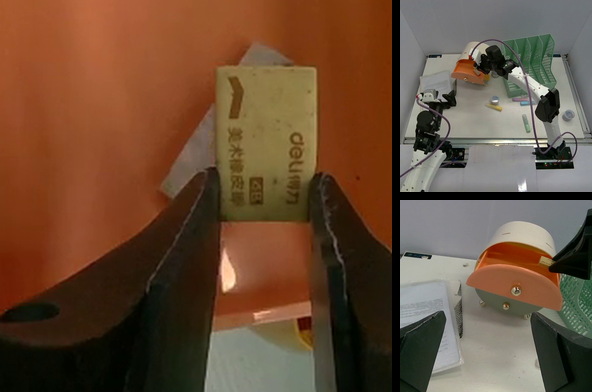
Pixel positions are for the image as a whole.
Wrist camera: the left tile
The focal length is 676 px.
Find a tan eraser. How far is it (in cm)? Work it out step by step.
Location: (270, 130)
Edge pixels: (266, 65), (266, 220)
Size in the image = 220 − 65 = 155 px
True size ≈ 3.3 cm
Distance from the camera = focal length × true size / size in the image = 676 × 3.3 / 155 = 14.4 cm
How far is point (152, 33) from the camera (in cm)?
20.2
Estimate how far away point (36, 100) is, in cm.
18.6
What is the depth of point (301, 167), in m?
0.144
